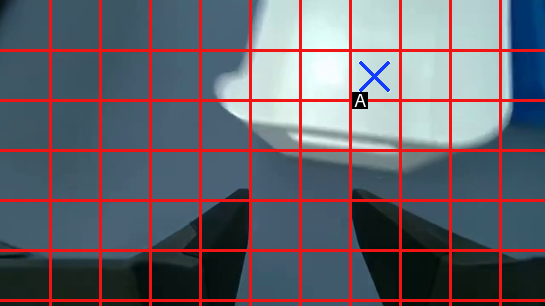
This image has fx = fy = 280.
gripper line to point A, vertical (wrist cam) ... 1.5 in up
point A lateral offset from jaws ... 2.8 in right
